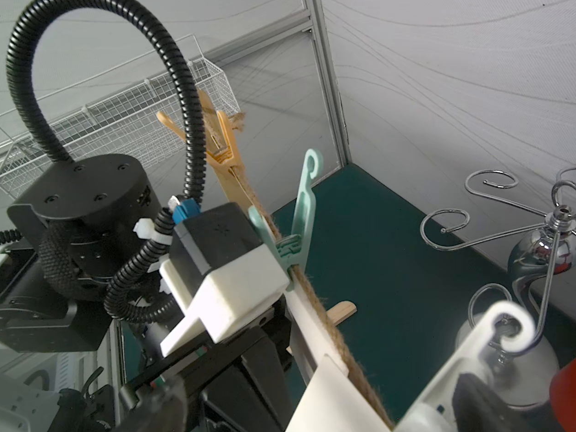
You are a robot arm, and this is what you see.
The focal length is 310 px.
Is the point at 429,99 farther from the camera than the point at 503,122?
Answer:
Yes
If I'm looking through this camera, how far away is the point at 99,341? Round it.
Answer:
23 cm
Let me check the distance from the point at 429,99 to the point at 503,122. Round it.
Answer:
14 cm
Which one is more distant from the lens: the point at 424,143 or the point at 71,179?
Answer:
The point at 424,143
